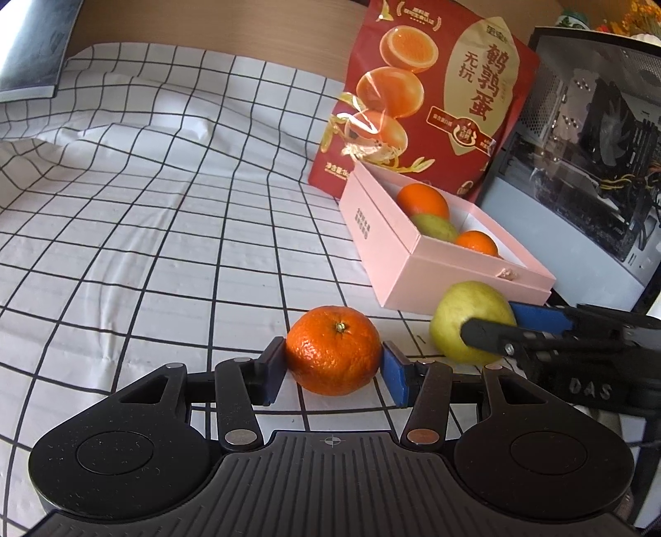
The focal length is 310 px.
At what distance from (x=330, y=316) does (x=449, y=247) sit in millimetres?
124

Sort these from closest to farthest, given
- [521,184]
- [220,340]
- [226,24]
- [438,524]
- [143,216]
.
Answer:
[438,524] < [220,340] < [143,216] < [226,24] < [521,184]

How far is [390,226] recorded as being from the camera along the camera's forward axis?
251mm

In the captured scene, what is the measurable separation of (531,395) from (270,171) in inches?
15.93

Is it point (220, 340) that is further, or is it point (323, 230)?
point (323, 230)

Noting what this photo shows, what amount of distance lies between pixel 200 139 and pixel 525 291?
40.7cm

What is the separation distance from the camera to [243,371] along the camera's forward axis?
97 millimetres

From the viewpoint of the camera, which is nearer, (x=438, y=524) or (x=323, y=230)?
(x=438, y=524)

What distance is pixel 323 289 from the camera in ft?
0.778

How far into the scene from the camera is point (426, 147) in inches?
14.83

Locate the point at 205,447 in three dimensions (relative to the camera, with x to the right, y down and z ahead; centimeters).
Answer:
(-2.6, 3.7, 5.3)

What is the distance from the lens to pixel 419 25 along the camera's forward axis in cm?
30.3

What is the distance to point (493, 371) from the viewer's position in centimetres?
8.7

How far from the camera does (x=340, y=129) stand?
39.3cm

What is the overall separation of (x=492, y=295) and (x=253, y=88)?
1.361 feet

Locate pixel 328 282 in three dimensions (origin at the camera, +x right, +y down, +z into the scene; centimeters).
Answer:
(-0.2, 0.8, 24.8)

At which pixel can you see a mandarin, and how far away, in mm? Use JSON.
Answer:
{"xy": [334, 355], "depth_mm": 126}

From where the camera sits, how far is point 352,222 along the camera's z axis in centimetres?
33.8
